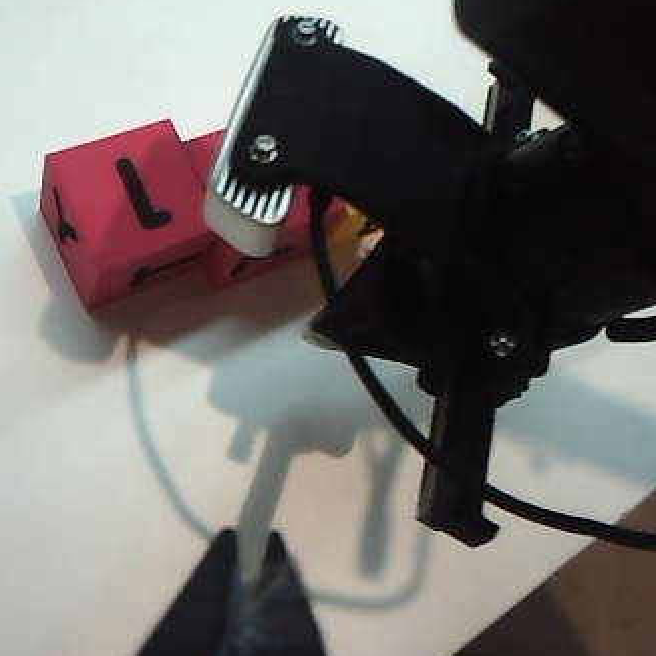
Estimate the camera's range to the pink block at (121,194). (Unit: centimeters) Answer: Approx. 32.2 cm
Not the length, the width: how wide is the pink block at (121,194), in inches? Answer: Approx. 2.3 in
